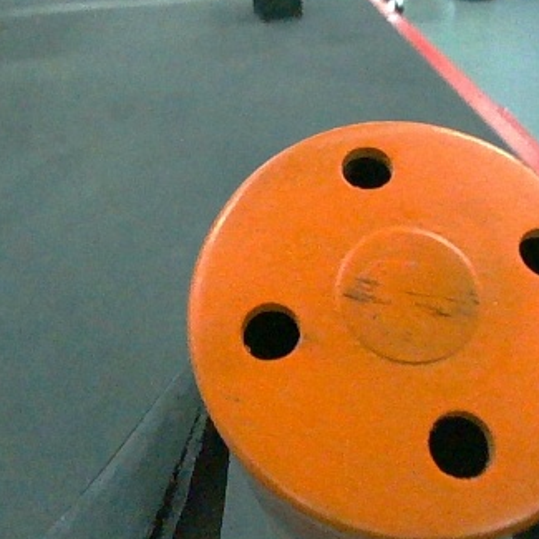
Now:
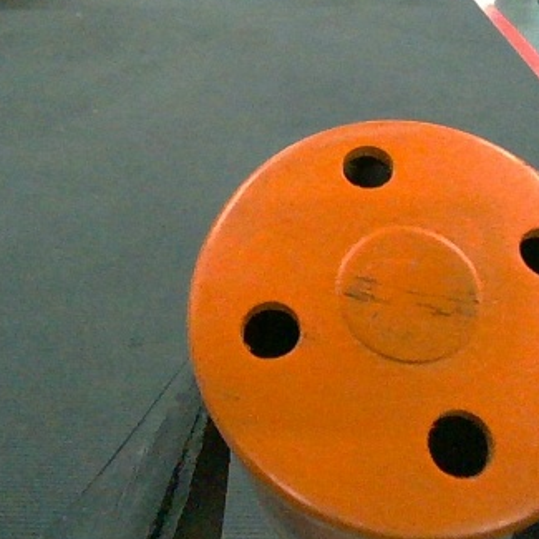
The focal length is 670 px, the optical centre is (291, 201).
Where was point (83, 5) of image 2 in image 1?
out of view
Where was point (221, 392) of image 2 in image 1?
moved
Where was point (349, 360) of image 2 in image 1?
moved
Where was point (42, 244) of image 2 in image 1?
out of view
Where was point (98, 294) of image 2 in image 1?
[54, 495]
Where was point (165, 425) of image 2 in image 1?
on the gripper
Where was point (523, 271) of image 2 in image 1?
on the gripper
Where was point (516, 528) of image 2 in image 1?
on the gripper
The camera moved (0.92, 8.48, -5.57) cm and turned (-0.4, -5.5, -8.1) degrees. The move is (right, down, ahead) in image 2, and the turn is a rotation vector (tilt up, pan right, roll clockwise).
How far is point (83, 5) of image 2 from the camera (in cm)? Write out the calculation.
Match in image 1: out of view, so can't triangulate
Estimated depth: about 107.8 cm
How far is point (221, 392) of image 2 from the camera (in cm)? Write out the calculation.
Match in image 1: it moved, so can't triangulate
Estimated depth: about 6.7 cm
